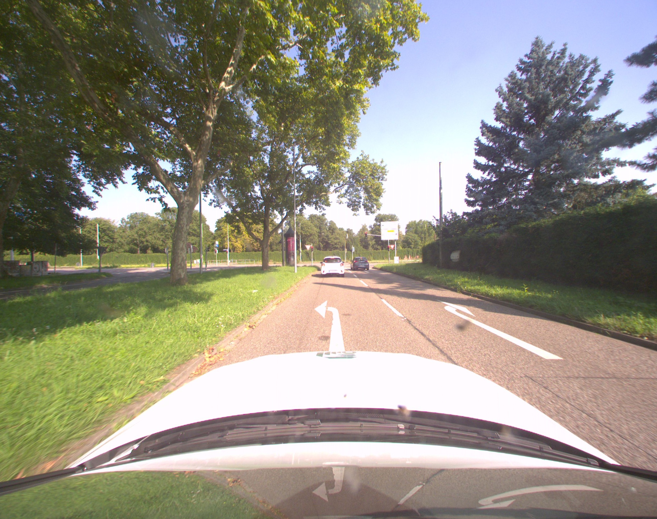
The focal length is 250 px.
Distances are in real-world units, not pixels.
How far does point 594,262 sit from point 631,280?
3.78ft

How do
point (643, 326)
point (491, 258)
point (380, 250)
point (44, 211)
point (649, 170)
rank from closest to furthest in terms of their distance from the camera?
1. point (643, 326)
2. point (649, 170)
3. point (491, 258)
4. point (44, 211)
5. point (380, 250)

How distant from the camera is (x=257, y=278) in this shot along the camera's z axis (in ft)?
44.3

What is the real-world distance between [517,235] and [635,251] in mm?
4892

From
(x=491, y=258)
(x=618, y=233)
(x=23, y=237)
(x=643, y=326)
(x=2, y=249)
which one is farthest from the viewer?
(x=23, y=237)

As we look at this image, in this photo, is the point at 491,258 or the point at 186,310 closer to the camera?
the point at 186,310

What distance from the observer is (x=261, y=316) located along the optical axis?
623 centimetres

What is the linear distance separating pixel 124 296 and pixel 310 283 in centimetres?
789

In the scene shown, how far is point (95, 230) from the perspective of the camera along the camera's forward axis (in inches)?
2762

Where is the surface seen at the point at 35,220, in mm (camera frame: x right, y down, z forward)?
(-26063, -3241, 21494)

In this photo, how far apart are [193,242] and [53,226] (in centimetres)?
4641

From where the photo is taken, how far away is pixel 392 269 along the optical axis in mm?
22823

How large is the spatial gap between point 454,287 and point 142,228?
275ft

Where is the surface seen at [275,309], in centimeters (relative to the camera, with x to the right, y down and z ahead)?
(-165, 146, 705)

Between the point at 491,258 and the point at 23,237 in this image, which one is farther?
the point at 23,237

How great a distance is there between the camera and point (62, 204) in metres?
24.6

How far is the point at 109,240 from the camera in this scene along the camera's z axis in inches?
2864

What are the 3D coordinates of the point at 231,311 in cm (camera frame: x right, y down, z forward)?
(-237, 123, 573)

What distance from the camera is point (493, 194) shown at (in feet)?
52.6

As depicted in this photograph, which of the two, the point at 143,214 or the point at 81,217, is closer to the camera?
the point at 81,217

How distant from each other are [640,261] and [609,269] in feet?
3.32

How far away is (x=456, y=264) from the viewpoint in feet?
62.8

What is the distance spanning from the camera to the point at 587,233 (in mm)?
8434
